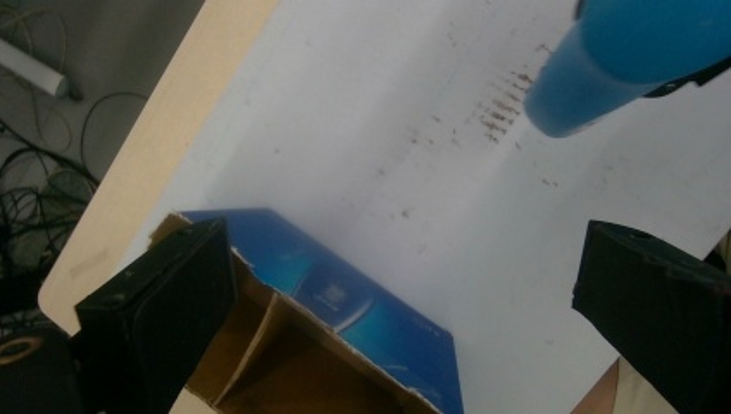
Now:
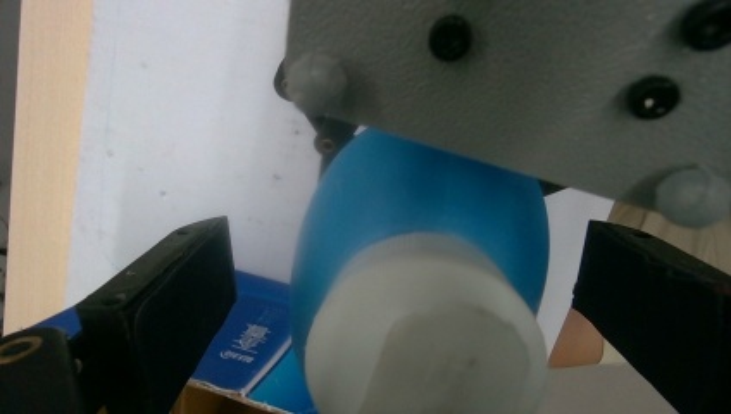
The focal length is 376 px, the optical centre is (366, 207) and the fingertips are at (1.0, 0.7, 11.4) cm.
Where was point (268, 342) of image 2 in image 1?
[347, 302]
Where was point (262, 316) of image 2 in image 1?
[339, 283]
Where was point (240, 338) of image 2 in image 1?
[326, 291]
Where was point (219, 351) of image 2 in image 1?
[312, 293]
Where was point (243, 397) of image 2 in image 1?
[334, 333]
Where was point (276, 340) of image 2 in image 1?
[355, 302]
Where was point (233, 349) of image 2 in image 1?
[322, 296]
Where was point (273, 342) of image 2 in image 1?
[351, 305]
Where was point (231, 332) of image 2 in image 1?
[318, 284]
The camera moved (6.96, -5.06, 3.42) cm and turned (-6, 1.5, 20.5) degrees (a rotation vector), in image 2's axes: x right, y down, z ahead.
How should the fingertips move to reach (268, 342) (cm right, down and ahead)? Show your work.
In image 1: (347, 302)
Lens distortion: small
Without the rotation = (347, 302) rotated by (6, -1.5, -20.5) degrees = (365, 264)
Disparity in x = 365 - 268 = 97 px
Pixels from centre = 365 - 366 = -1 px
Depth = (focal length * move right - pixels from centre * move ahead) / disparity = (376 * 6.96 - (-1) * 3.42) / 97 = (2616.96 - (-3.42)) / 97 = 2620.38 / 97 = 27.0 cm
Right of the camera = (x - centre x) * depth / focal length = (268 - 366) * 27.0 / 376 = -7.0 cm
Down from the camera = (y - centre y) * depth / focal length = (342 - 207) * 27.0 / 376 = 9.7 cm
From the fingertips = (right, down, depth) - fingertips = (-7.0, 9.7, 27.0) - (1.0, 0.7, 11.4) = (-8.0, 9.0, 15.6) cm
Is that point where the fingertips would close? no
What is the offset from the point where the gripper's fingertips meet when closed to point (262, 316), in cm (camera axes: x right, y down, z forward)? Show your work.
In image 1: (339, 283)
Lens distortion: small
Without the rotation = (339, 283) rotated by (6, -1.5, -20.5) degrees = (351, 250)
Disparity in x = 351 - 262 = 89 px
Pixels from centre = 351 - 366 = -15 px
Depth = (focal length * move right - pixels from centre * move ahead) / disparity = (376 * 6.96 - (-15) * 3.42) / 89 = (2616.96 - (-51.3)) / 89 = 2668.26 / 89 = 30.0 cm
Right of the camera = (x - centre x) * depth / focal length = (262 - 366) * 30.0 / 376 = -8.3 cm
Down from the camera = (y - centre y) * depth / focal length = (316 - 207) * 30.0 / 376 = 8.7 cm
From the fingertips = (right, down, depth) - fingertips = (-8.3, 8.7, 30.0) - (1.0, 0.7, 11.4) = (-9.3, 8.0, 18.6) cm
Is that point where the fingertips would close? no
